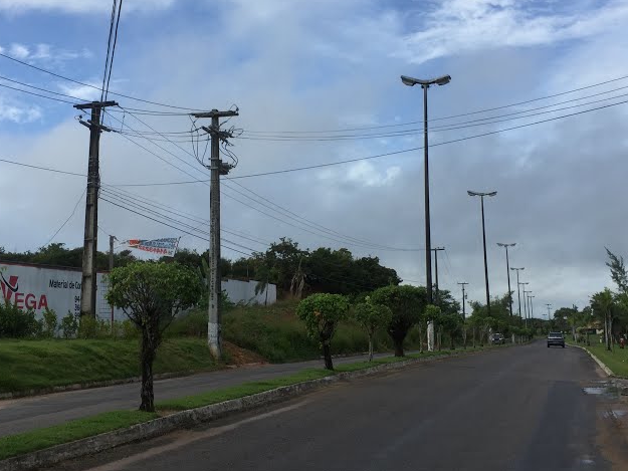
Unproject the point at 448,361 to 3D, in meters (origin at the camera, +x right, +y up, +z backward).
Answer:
(6.37, -5.91, -38.27)

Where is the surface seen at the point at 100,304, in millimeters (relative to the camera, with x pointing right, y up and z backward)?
(-12501, -4036, -47566)

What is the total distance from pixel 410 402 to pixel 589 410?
12.2 feet

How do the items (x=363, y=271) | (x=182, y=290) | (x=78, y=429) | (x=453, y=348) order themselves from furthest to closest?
(x=363, y=271) → (x=453, y=348) → (x=182, y=290) → (x=78, y=429)

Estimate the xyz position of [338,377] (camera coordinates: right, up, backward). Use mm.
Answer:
(746, -4343, -25009)

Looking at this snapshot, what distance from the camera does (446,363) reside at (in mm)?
36008

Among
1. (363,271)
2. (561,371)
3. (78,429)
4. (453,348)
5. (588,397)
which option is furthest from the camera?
(363,271)

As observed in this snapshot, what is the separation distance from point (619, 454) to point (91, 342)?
71.1ft

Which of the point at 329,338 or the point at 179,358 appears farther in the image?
the point at 179,358

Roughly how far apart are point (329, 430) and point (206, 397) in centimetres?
429

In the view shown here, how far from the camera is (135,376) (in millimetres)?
28547

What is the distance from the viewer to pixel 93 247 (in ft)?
102

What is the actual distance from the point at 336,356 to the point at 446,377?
24709 mm

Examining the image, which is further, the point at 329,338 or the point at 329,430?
the point at 329,338

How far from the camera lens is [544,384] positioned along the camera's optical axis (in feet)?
78.3

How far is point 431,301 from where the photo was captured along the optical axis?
42.2 m

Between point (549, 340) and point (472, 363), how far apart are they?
154 ft

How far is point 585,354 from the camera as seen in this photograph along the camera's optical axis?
5462 centimetres

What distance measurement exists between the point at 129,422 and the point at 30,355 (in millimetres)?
13186

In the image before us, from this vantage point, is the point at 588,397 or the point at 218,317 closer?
the point at 588,397

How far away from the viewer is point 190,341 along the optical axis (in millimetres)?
35535

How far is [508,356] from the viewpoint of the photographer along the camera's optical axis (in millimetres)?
48029

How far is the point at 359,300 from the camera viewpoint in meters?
37.9
